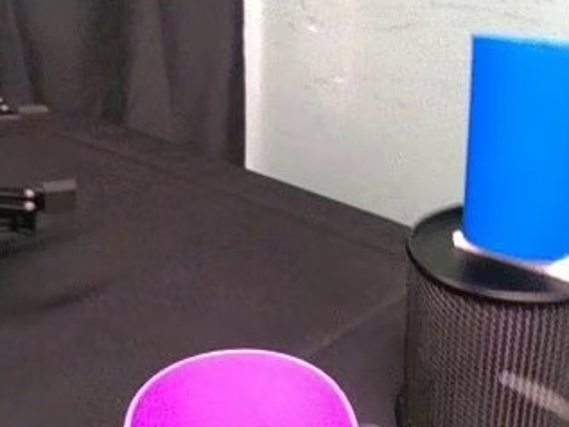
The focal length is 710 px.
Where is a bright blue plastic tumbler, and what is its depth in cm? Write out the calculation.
Pixel: (553, 103)
Opposite edges: (547, 258), (562, 43)
Size in the image = √((562 − 547)² + (258 − 43)²) = 216 px
Actual size ≈ 8.1 cm
Distance from the camera = focal length × actual size / size in the image = 710 × 8.1 / 216 = 26.6 cm
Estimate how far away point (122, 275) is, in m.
0.501
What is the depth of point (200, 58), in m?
0.968
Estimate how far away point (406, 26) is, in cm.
81.7
